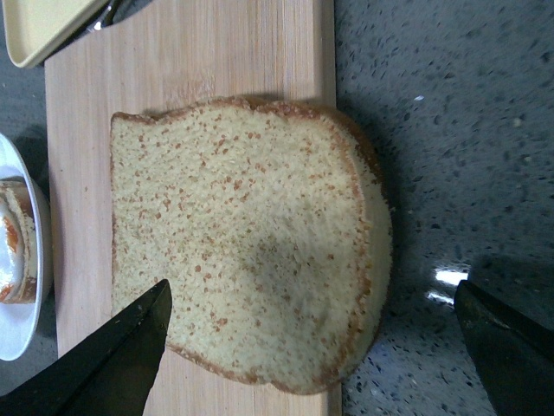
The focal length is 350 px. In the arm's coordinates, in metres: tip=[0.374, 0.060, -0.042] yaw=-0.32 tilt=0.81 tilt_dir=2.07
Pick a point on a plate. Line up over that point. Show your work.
Plate: at (18, 318)
Spot straight below the gripper: (318, 285)
Error right in the picture ~ -0.291 m
Error up in the picture ~ -0.071 m
Picture right, in the arm's axes = (cos(yaw), sin(yaw)) = (cos(-0.32), sin(-0.32)) = (0.949, -0.315)
Picture up, in the arm's axes = (-sin(yaw), cos(yaw)) = (0.315, 0.949)
Move = error right * picture right + error up * picture up = -0.291 * (0.949, -0.315) + (-0.071) * (0.315, 0.949) = (-0.299, 0.024) m
Target = tip + move = (0.374, 0.060) + (-0.299, 0.024) = (0.075, 0.084) m
Length of the move = sqrt((-0.299)**2 + 0.024**2) = 0.300 m
Lined up already (within 0.02 m)? 0.300 >= 0.02, so no
